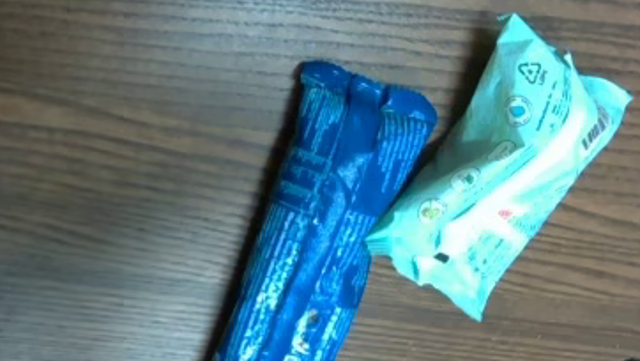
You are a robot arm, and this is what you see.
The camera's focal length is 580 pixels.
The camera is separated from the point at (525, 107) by 238 millimeters.
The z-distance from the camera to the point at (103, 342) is 259 millimeters.
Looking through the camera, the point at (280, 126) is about 251 millimeters away.
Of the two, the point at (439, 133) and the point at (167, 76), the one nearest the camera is the point at (167, 76).
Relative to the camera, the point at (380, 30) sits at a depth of 251 millimeters.
